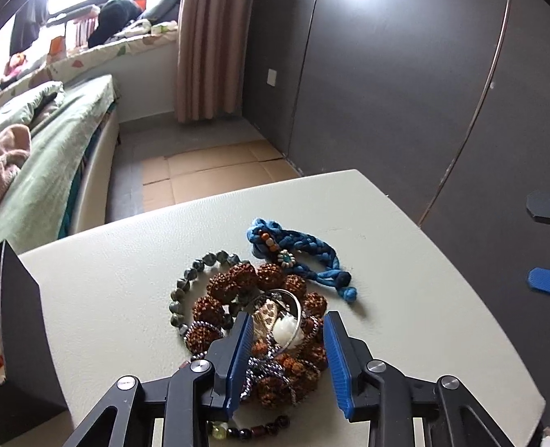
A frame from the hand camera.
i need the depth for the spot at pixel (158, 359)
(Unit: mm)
124
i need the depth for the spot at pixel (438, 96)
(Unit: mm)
444
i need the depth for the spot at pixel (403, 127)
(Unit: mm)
567
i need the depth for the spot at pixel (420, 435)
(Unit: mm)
95
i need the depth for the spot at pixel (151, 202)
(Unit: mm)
902
